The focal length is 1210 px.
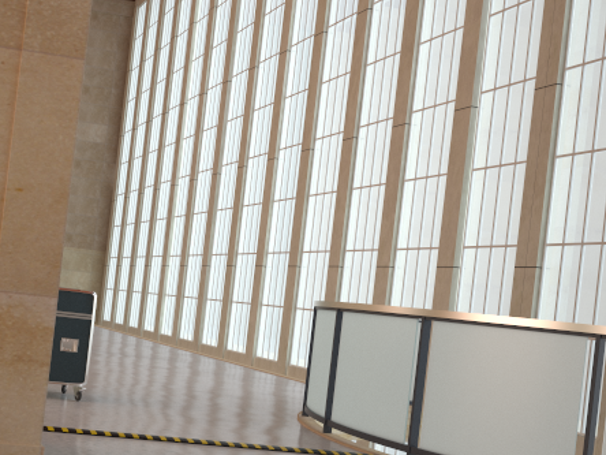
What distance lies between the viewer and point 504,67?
26.1 meters

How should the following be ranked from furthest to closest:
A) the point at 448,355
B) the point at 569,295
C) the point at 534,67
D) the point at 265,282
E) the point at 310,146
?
1. the point at 265,282
2. the point at 310,146
3. the point at 534,67
4. the point at 569,295
5. the point at 448,355

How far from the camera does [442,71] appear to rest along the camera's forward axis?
94.6 feet

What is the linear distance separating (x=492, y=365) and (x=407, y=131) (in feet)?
57.6

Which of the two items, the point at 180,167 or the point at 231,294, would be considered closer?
the point at 231,294

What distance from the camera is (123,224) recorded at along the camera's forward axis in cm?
6095

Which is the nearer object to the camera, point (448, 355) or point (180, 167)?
point (448, 355)

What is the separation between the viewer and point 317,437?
50.8 feet

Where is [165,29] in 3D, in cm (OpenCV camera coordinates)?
(-656, -942, 5774)

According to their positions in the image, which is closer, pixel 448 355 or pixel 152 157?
pixel 448 355

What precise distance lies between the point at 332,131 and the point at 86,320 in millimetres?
19422

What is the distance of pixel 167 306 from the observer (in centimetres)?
5069

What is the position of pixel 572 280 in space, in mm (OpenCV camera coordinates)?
(4853, 984, 22589)

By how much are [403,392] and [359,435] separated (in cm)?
108

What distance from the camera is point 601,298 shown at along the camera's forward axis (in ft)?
71.2

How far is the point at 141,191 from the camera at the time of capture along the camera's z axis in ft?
190

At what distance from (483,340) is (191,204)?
36.1m

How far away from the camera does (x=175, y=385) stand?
71.0ft

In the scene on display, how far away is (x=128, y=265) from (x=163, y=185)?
21.5 ft

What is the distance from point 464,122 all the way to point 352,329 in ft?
40.8

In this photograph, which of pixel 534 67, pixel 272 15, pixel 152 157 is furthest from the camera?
pixel 152 157

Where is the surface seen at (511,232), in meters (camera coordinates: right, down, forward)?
(4.14, 0.13, 24.88)

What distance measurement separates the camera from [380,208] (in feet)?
102
